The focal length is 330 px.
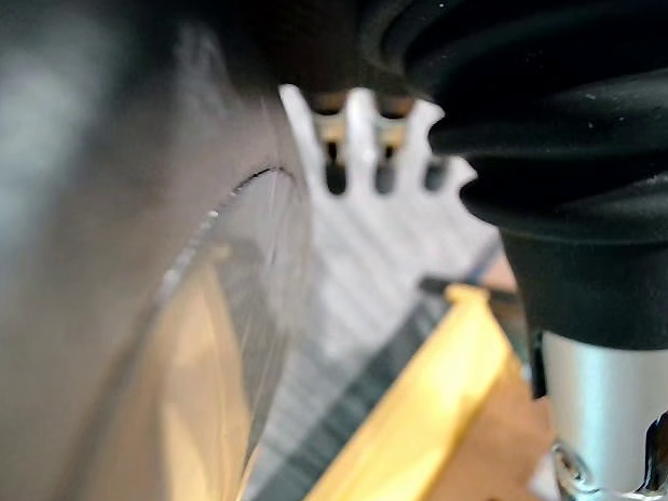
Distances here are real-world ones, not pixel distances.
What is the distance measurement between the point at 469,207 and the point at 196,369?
3.55 inches

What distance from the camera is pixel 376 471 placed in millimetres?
503

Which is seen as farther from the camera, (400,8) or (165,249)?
(165,249)

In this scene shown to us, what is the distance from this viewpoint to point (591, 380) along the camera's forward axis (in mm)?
62

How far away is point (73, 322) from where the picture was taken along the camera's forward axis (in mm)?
68

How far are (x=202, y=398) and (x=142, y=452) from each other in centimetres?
2.5

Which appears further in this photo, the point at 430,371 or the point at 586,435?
the point at 430,371

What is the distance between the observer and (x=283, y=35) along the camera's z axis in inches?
2.83

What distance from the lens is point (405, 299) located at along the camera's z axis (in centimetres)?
75.0

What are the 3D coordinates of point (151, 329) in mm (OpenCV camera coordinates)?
(-46, 20, 84)

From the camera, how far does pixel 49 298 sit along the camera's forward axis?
0.213 feet

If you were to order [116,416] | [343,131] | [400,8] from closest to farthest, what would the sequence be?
[400,8] < [116,416] < [343,131]

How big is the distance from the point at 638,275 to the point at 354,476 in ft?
1.818

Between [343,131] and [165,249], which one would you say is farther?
[343,131]

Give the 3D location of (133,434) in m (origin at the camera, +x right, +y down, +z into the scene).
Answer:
(-0.049, 0.045, 0.081)

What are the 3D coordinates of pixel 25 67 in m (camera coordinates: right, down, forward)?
(-0.041, -0.024, 0.045)

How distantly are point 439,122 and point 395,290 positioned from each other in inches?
27.11

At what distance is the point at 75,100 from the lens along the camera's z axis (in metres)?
0.048

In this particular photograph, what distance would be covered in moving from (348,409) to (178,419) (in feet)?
2.202

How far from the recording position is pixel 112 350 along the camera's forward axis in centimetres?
7.5

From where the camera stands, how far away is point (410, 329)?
0.758m

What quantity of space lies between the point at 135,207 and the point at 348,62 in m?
0.055

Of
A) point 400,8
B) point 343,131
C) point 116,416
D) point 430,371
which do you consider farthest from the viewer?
point 430,371
